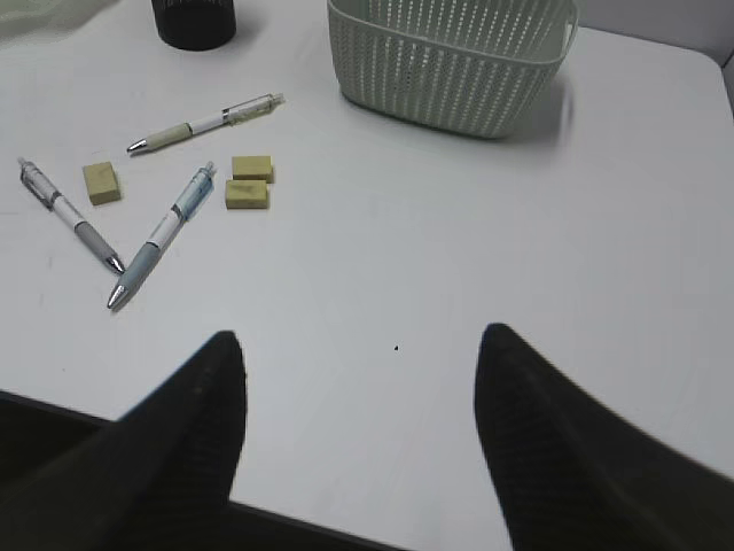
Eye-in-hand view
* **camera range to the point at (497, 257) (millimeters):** 430
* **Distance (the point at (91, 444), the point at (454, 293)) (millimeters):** 344
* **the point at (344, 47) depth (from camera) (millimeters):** 473
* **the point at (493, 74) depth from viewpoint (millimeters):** 445
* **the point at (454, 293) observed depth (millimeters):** 407
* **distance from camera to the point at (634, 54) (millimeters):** 615
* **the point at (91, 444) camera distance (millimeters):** 77
